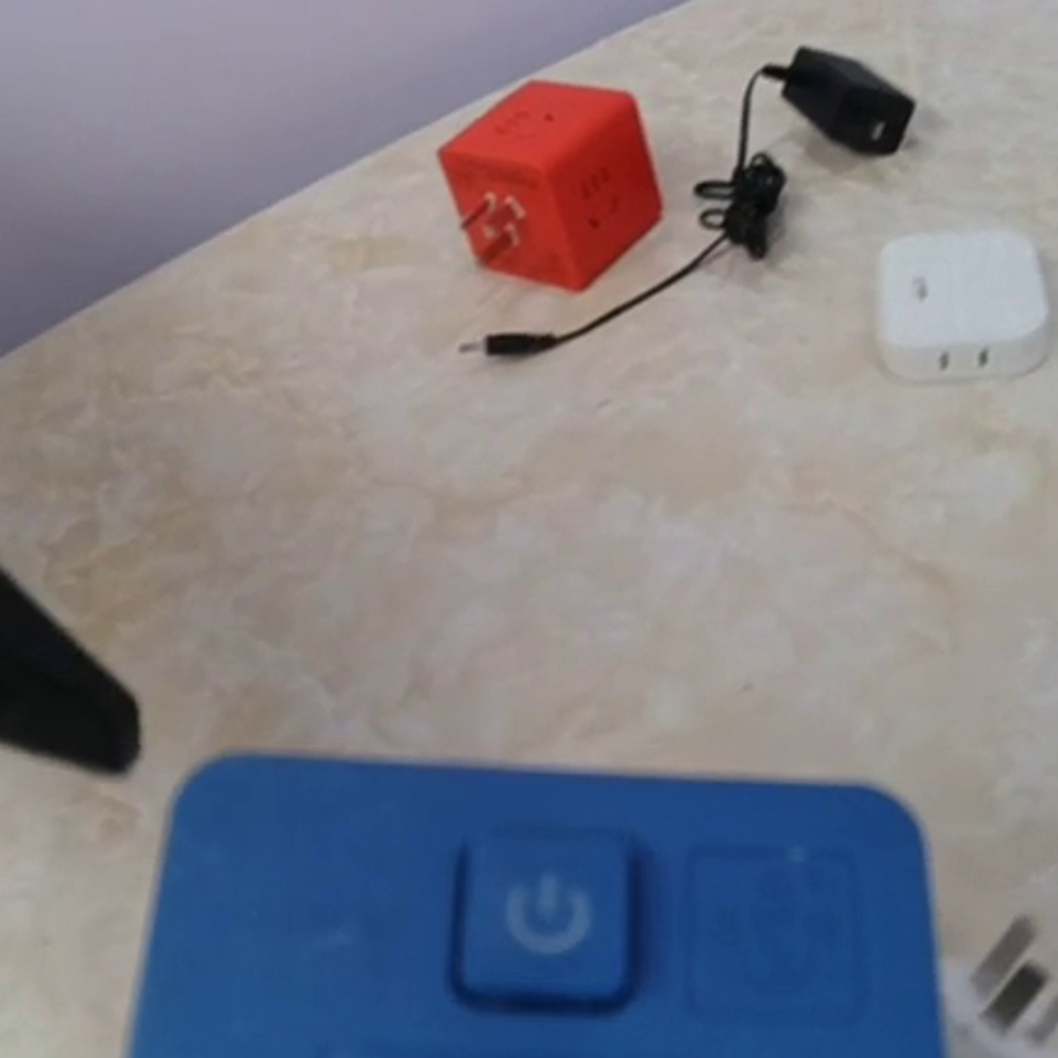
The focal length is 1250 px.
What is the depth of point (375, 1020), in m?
0.087
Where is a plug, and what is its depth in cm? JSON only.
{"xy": [1005, 1022], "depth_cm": 22.9}
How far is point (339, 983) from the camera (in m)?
0.088
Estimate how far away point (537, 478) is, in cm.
42.1
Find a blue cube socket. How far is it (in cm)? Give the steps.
Pixel: (422, 968)
Endpoints: (148, 966), (934, 966)
Size in the image = 934 - 148 = 786 px
Real size: about 5.9 cm
Depth = focal length * real size / size in the image = 1250 * 5.9 / 786 = 9.4 cm
